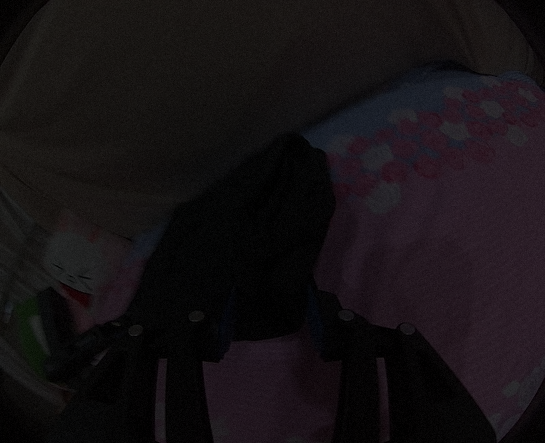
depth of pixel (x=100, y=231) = 23.2 inches
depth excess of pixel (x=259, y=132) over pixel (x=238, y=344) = 5.3 inches
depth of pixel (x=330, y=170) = 9.3 inches
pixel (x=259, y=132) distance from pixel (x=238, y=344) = 11.2 inches
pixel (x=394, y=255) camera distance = 5.4 inches
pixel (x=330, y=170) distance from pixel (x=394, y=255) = 5.3 inches
